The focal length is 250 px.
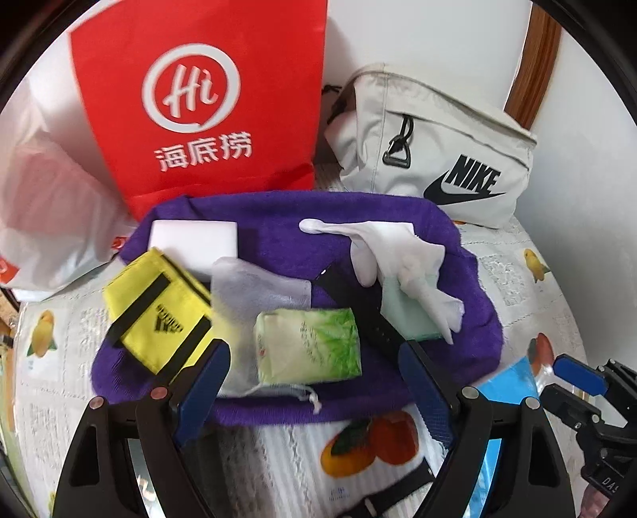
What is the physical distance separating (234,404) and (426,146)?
30.7 centimetres

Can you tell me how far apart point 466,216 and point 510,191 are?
0.092 meters

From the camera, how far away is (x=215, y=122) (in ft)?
0.558

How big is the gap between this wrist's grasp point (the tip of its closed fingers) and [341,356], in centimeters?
4.7

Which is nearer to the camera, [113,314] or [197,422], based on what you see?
[197,422]

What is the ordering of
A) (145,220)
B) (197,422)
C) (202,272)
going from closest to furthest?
(197,422)
(202,272)
(145,220)

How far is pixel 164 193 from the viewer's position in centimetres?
22.0

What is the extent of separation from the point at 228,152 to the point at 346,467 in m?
0.291

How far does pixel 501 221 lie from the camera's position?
11.91 inches

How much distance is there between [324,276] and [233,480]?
19.6 cm

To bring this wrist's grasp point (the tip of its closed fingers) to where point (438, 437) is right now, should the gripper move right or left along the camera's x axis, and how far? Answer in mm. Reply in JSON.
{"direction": "right", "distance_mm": 43}

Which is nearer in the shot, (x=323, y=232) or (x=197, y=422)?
(x=197, y=422)

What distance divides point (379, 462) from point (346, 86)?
15.59 inches

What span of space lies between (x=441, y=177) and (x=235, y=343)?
27.5cm

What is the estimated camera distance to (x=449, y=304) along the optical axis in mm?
198

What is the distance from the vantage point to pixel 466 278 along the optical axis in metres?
0.215

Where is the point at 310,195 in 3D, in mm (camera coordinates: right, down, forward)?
(-4, -86, 247)

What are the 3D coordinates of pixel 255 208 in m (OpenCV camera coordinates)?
(-0.062, -0.071, 0.245)

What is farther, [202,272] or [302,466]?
[202,272]

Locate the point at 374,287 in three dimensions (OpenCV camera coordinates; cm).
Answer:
(5.7, 1.1, 23.2)

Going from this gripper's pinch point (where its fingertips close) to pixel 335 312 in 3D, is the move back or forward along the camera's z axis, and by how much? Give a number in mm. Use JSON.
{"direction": "forward", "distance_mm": 57}

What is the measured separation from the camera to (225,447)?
0.478 feet

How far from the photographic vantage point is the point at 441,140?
0.725ft

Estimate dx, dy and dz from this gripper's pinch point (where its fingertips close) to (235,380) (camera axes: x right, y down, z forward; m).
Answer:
(-0.054, 0.037, 0.022)

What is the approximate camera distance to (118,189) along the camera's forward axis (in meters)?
0.197

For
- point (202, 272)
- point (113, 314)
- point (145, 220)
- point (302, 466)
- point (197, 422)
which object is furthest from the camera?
point (145, 220)

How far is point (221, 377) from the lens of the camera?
0.097 meters
